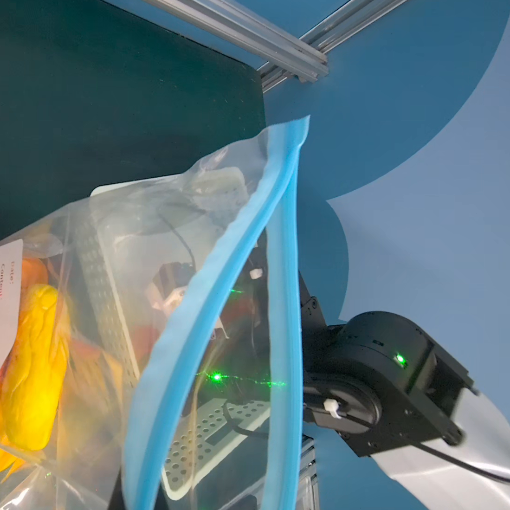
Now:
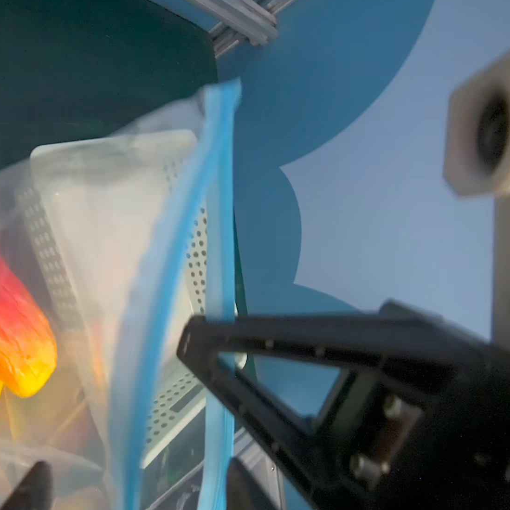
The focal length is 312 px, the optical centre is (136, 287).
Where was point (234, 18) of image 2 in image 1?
[283, 58]
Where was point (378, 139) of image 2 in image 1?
[437, 177]
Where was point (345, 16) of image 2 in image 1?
[401, 55]
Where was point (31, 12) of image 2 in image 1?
[94, 63]
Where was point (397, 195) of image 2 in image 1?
[458, 236]
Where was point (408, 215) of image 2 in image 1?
[471, 257]
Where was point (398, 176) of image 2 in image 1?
[460, 216]
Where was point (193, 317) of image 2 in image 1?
moved
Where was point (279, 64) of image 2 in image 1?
[329, 100]
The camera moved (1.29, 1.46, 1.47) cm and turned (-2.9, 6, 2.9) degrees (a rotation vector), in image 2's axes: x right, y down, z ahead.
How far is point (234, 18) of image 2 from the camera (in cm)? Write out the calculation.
Same point in image 1: (283, 58)
Lens distortion: small, but non-square pixels can throw off triangulation
Depth ≈ 47.7 cm
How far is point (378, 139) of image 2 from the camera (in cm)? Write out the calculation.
Same point in image 1: (437, 177)
Lens distortion: small, but non-square pixels can throw off triangulation
Depth ≈ 45.5 cm
